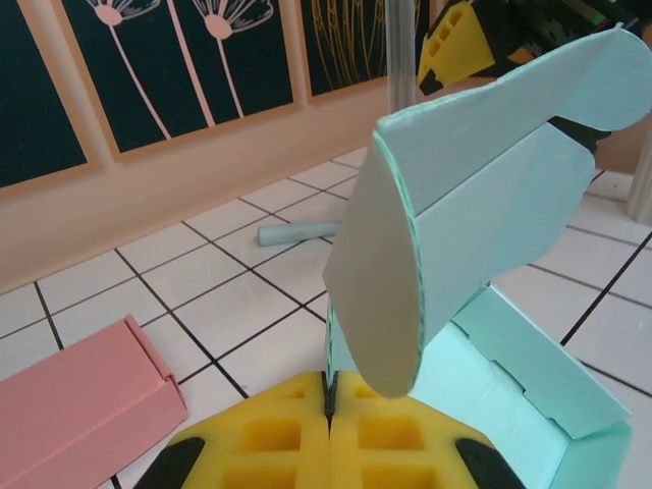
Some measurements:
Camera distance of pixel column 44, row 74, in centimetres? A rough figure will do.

48 cm

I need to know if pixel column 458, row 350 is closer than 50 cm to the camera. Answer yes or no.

Yes

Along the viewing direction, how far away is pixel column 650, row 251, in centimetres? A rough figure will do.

41 cm

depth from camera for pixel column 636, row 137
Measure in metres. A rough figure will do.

0.58 m

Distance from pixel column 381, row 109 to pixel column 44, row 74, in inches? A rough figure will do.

24 in

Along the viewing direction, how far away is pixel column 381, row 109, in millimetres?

864 mm

